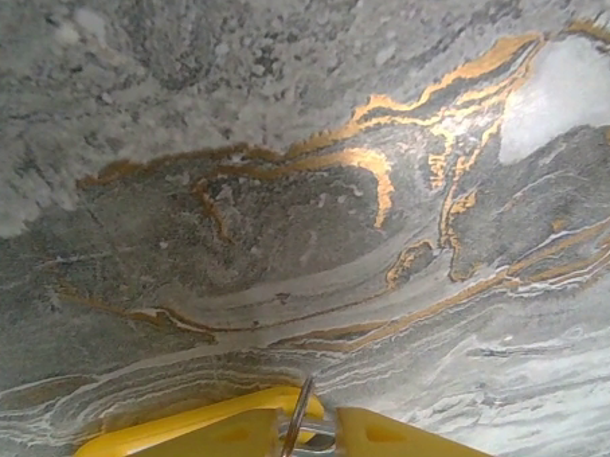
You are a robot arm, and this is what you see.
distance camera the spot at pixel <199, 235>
The camera is 7.6 cm from the spot at pixel <199, 235>.
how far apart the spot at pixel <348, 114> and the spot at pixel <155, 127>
Roughly 2.5 cm in a straight line.
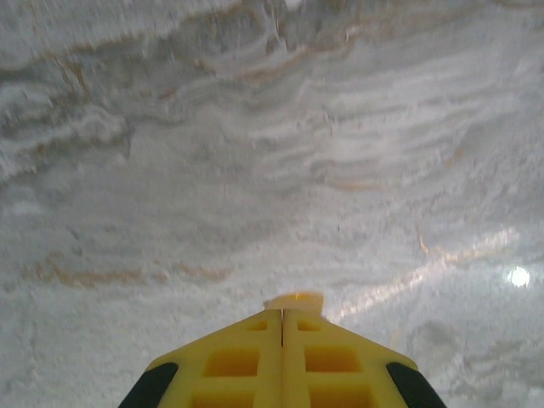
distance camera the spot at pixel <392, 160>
The camera is 19.0 cm from the spot at pixel <392, 160>.
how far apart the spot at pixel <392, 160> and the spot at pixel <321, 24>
Roughly 8.6 cm in a straight line.
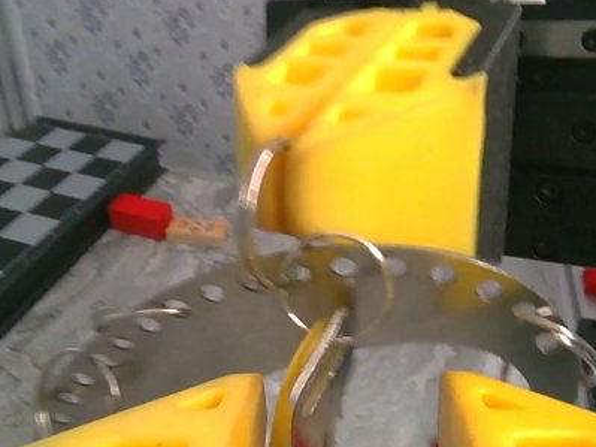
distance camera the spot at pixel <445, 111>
The camera is 9.4 cm from the spot at pixel <445, 111>.
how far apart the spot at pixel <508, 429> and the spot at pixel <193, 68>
Roughly 73.7 cm in a straight line.
